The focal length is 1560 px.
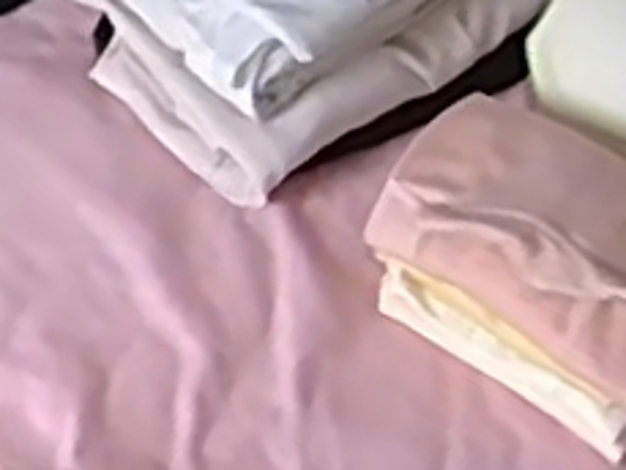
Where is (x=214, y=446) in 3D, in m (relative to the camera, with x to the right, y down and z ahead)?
(-0.049, 0.106, 0.775)

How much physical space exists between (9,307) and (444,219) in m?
0.238

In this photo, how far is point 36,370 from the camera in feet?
2.671

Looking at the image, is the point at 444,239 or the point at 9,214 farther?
the point at 9,214

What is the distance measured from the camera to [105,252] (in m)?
0.851

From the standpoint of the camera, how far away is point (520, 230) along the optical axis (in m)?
0.763

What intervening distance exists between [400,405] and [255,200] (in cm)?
15.7

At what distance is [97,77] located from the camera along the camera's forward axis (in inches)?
37.02

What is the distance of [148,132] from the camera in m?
0.902

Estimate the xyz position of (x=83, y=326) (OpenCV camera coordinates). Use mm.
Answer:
(-121, 49, 827)

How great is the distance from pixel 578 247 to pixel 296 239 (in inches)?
6.73

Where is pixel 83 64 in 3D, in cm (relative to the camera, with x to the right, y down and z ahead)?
(-13.8, -10.2, 95.1)

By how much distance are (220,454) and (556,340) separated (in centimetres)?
17.6

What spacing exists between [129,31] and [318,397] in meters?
0.269

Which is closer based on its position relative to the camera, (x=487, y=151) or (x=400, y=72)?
(x=487, y=151)

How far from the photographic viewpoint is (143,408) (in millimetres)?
795

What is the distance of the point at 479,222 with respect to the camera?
0.774m

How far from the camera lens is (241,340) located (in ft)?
2.681

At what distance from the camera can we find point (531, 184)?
0.794m

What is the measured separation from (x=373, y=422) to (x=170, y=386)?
106 mm
